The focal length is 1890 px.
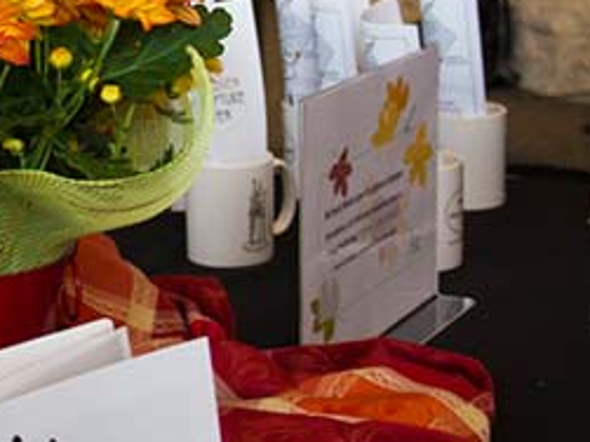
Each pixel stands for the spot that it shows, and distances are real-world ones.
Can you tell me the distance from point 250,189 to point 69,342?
852 millimetres

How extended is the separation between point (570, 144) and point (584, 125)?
8.0 inches

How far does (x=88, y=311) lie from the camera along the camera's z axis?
136cm

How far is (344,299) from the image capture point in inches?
56.9

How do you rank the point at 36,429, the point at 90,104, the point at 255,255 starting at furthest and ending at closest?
the point at 255,255, the point at 90,104, the point at 36,429

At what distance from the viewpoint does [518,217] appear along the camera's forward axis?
1.94m

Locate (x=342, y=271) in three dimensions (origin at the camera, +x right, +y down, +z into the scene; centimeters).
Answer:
(4, 4, 144)

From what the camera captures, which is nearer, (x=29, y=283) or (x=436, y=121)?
(x=29, y=283)

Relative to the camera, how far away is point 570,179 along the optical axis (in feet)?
6.90

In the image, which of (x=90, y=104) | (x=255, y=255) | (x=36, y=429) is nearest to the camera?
(x=36, y=429)

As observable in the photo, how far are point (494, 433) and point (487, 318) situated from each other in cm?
27

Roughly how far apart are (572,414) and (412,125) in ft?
0.93

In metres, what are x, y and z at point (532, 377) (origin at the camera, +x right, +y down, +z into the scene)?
(0.18, 0.12, 1.46)

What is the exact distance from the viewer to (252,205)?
171 centimetres

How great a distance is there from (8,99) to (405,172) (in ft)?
1.70

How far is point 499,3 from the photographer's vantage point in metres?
5.41

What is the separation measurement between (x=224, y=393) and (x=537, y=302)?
1.52 feet

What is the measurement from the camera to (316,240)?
54.8 inches

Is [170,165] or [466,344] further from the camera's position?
[466,344]

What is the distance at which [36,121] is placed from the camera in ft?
3.59

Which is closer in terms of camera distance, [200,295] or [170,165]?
[170,165]

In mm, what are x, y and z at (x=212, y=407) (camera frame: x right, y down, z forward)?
(-38, 87, 876)

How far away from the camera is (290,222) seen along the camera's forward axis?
181 centimetres
